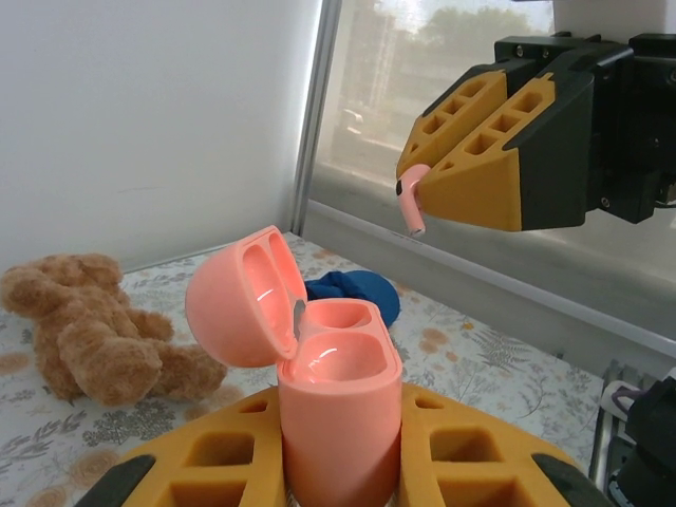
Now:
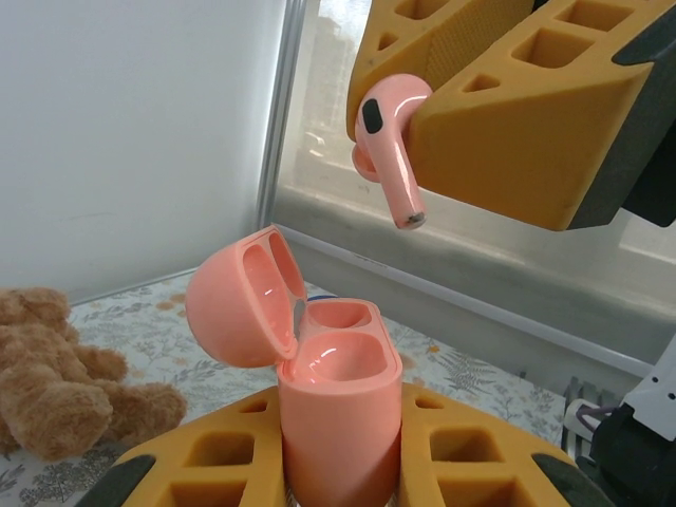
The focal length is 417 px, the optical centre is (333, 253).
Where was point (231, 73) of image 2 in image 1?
[271, 50]
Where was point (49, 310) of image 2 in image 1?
[104, 274]
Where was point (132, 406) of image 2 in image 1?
[179, 363]
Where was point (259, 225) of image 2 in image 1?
[295, 202]
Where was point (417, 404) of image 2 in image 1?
on the gripper
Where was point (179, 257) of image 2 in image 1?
[219, 231]
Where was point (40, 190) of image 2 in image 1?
[94, 164]
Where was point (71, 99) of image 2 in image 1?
[121, 77]
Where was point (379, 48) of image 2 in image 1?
moved
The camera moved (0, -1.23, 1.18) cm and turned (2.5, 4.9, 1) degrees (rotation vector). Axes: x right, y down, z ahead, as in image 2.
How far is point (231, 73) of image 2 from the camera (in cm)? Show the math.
In image 1: (271, 50)
Lens distortion: small
Without the rotation = (271, 50) rotated by (-2.5, -4.9, -1) degrees = (232, 70)
Disparity in y = 70 - 73 = -3 px, too small to triangulate
Estimated depth ~ 82.4 cm
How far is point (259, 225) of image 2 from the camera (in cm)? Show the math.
In image 1: (295, 202)
Lens distortion: small
Without the rotation = (295, 202) rotated by (-2.5, -4.9, -1) degrees = (258, 221)
Disparity in y = 221 - 225 = -4 px, too small to triangulate
Estimated depth ~ 101.6 cm
